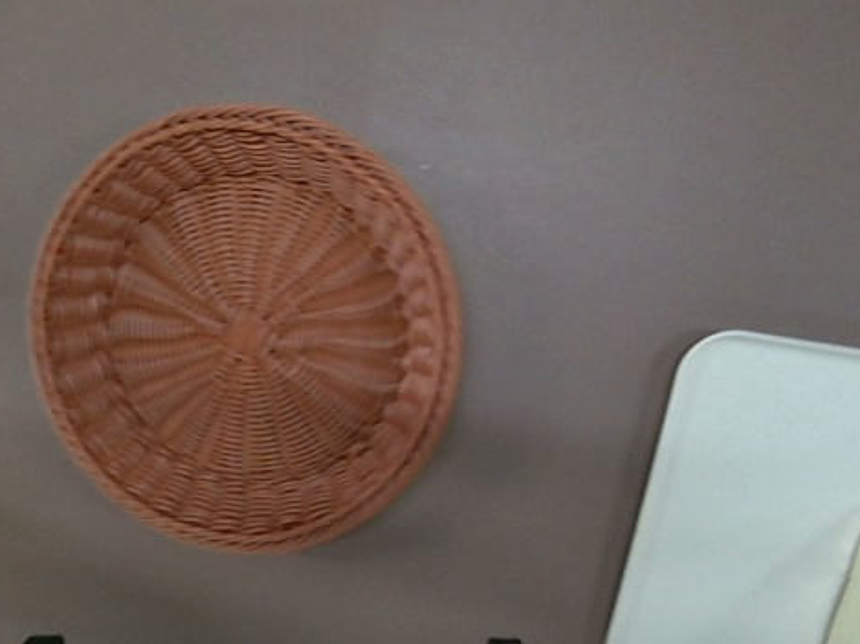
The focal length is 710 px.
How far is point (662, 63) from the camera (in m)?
0.446
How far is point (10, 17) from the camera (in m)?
0.501
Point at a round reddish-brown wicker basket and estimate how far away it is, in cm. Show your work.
Pixel: (246, 309)
Edge pixels: (245, 107), (245, 551)
Apparent size = 551 - 107 = 444 px
True size ≈ 28.9 cm
Depth = focal length · true size / apparent size = 710 · 28.9 / 444 = 46.2 cm
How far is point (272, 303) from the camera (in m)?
0.495
